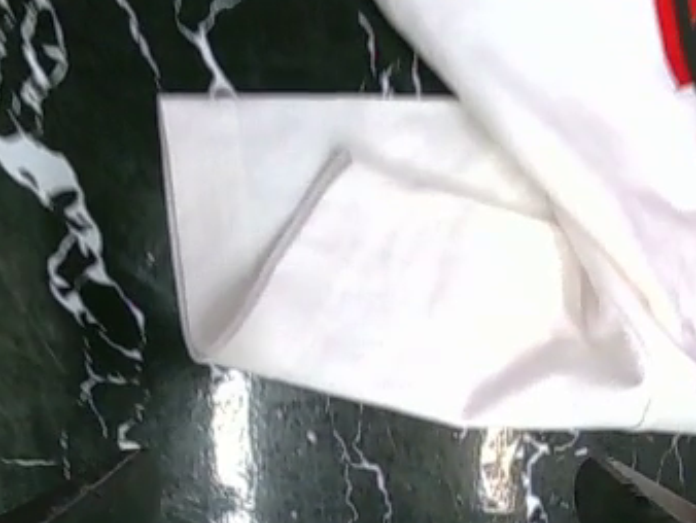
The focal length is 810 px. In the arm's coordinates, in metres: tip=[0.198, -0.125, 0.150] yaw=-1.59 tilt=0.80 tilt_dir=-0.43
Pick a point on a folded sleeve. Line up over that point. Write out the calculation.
Folded sleeve: at (396, 264)
Where the gripper would land: (216, 370)
Offset right in the image ≈ 0.066 m
Offset up in the image ≈ 0.037 m
Image right, in the arm's axes = (cos(yaw), sin(yaw)) = (cos(-1.59), sin(-1.59)) = (-0.019, -1.000)
Image up, in the arm's axes = (-sin(yaw), cos(yaw)) = (1.000, -0.019)
Move = offset right × image right + offset up × image up = 0.066 × (-0.019, -1.000) + 0.037 × (1.000, -0.019) = (0.036, -0.067) m
New position = tip + move = (0.198, -0.125) + (0.036, -0.067) = (0.234, -0.192) m
Length of the move = √(0.036² + (-0.067)²) = 0.076 m
Lined up before moving (within 0.02 m)? 0.076 ≥ 0.02, so no
